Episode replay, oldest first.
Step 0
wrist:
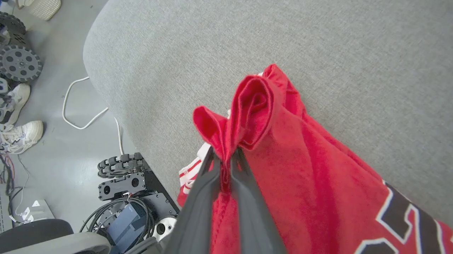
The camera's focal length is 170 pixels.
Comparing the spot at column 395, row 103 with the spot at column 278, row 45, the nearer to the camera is the spot at column 395, row 103.
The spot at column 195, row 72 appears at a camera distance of 21.9 cm.
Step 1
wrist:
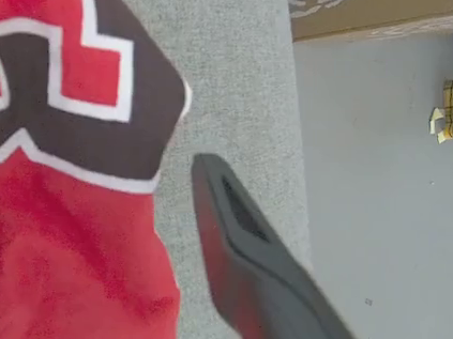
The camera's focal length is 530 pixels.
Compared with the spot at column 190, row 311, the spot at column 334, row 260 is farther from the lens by 68.0 cm.
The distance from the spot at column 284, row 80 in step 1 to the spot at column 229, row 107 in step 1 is 4.7 cm.
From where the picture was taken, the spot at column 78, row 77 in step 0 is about 93.9 cm away.
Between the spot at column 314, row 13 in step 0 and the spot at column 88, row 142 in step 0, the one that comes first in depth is the spot at column 314, row 13 in step 0.
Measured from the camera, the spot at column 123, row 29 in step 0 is 28.7 cm away.
